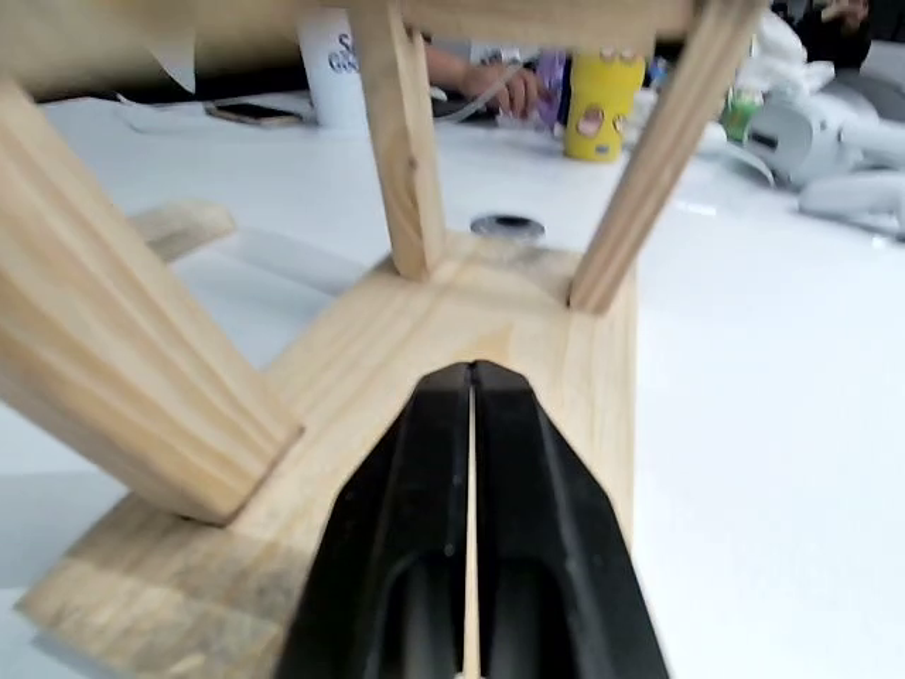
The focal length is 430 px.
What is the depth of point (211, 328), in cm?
9.6
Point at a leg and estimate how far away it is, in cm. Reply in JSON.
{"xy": [721, 38], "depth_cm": 12.9}
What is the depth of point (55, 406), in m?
0.073
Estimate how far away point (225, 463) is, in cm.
10.4
